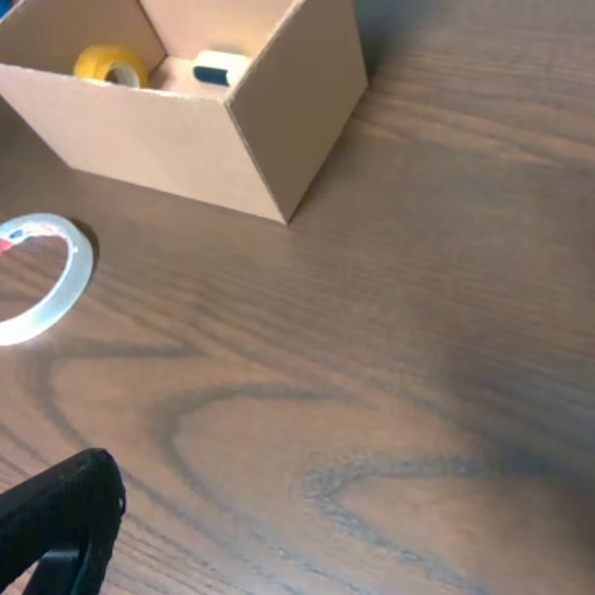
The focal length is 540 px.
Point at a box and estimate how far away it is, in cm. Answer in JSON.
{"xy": [223, 146], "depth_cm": 28.9}
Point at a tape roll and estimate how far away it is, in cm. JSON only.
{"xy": [17, 329], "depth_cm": 32.6}
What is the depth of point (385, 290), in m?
0.307
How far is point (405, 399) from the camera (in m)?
0.274
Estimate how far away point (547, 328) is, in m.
0.281
